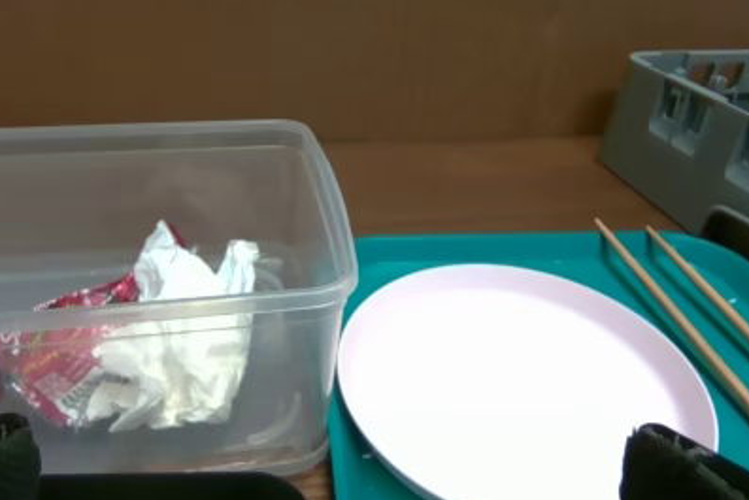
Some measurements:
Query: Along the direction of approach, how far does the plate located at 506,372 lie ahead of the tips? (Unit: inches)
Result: 7.7 in
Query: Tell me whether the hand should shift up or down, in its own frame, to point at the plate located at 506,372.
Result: Down
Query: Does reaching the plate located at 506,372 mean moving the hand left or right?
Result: Right
